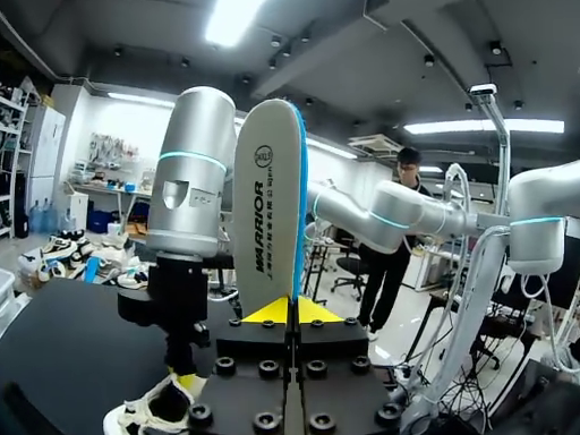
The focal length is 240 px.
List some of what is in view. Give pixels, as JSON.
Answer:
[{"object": "insole", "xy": [270, 211]}]

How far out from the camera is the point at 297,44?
2678 millimetres

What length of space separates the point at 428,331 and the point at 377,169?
4.86 m

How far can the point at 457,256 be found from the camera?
3063mm

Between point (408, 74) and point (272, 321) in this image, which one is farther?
point (408, 74)

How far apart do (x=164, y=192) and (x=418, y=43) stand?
3548mm

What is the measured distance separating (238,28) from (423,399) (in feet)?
9.92

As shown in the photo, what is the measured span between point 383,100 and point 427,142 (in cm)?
154.6

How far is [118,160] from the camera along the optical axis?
377.2cm

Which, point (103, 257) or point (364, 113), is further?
point (364, 113)

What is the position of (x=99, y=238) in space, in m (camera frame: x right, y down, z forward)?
(-1.371, 0.159, 1.313)

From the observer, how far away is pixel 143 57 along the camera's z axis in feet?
10.58

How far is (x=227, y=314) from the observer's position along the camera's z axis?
70.6cm

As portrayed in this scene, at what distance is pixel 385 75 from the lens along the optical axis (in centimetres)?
324.9

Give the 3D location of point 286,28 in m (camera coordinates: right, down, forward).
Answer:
(-0.069, -2.571, 2.525)

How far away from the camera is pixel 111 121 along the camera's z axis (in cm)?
353.7

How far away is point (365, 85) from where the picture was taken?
3.75 m

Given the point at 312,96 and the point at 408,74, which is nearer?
the point at 408,74
